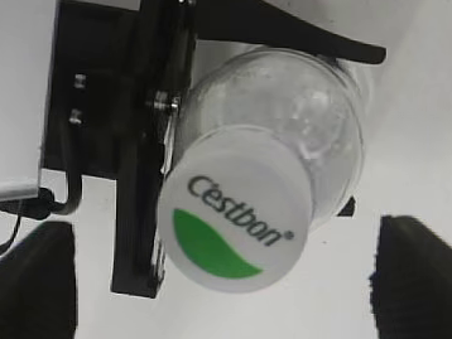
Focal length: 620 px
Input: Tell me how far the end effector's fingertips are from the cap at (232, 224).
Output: The gap is 8 mm.
